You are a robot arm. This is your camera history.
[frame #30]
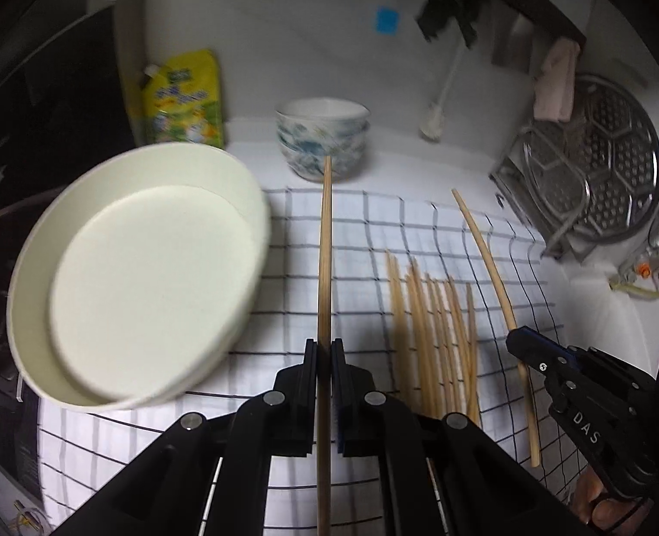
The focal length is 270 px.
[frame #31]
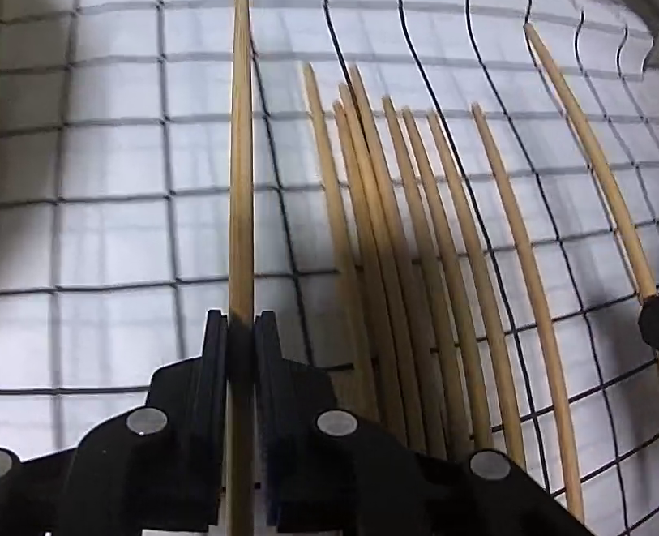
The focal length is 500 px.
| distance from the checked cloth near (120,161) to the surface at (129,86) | 4.3 cm |
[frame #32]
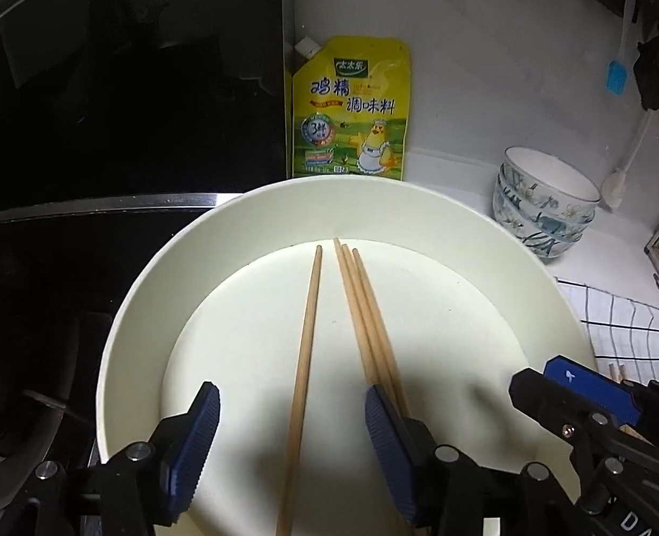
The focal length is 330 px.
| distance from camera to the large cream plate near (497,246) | 22.8 cm |
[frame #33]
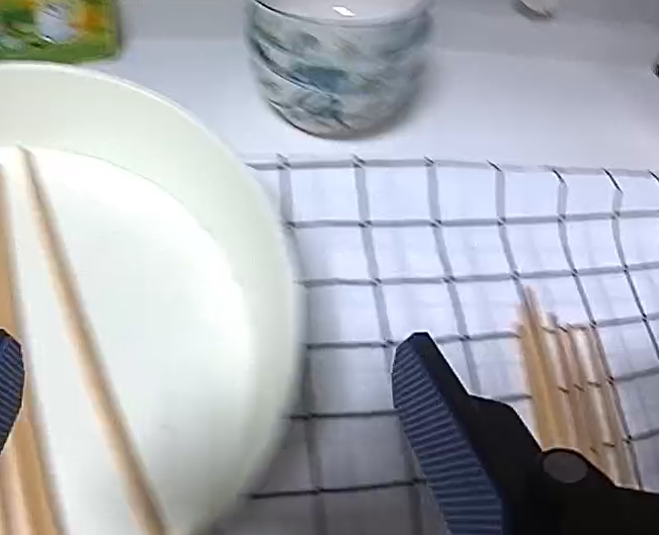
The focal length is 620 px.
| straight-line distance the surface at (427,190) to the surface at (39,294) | 23.8 cm |
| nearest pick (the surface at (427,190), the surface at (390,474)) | the surface at (390,474) |
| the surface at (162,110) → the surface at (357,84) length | 12.1 cm |
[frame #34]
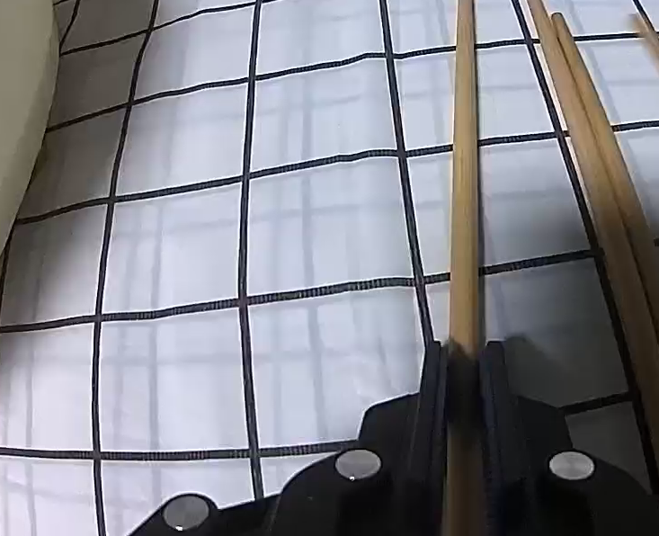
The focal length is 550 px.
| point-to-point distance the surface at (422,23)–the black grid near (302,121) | 5.5 cm |
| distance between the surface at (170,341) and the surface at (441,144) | 9.4 cm |
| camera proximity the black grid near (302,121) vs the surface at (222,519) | the surface at (222,519) |
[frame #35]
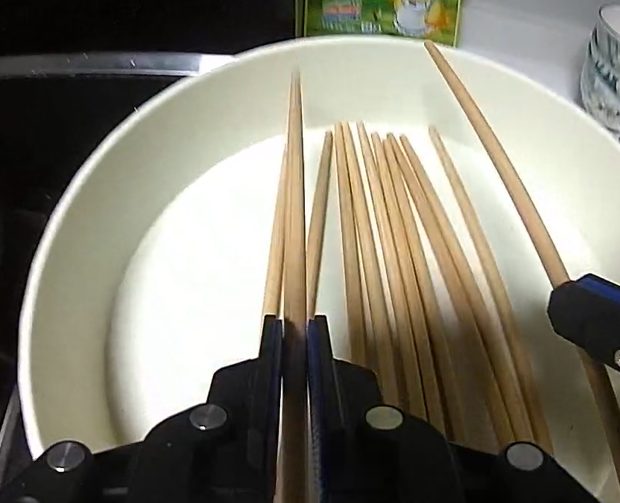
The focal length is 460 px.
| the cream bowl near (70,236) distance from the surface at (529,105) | 23.8 cm |
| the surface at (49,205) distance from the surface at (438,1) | 31.9 cm |
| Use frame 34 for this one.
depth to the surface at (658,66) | 14.9 cm |
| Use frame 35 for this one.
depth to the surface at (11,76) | 33.4 cm |
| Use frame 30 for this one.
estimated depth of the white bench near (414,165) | 43.3 cm |
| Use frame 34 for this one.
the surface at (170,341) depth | 14.6 cm |
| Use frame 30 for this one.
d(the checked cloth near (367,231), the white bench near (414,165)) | 21.3 cm |
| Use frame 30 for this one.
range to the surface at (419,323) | 25.4 cm |
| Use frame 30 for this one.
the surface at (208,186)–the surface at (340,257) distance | 17.6 cm |
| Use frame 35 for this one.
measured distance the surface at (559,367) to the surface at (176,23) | 33.2 cm |
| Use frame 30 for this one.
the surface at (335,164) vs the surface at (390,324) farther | the surface at (335,164) |
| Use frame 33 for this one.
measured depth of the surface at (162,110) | 29.8 cm |
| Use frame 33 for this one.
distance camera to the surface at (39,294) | 28.3 cm |
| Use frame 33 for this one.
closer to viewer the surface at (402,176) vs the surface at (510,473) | the surface at (510,473) |
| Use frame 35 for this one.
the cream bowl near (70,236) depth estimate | 16.7 cm |
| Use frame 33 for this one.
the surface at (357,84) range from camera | 35.7 cm |
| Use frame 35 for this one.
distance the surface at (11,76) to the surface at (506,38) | 45.3 cm |
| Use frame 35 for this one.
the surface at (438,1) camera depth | 30.7 cm |
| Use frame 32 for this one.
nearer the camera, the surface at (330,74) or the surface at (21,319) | the surface at (21,319) |
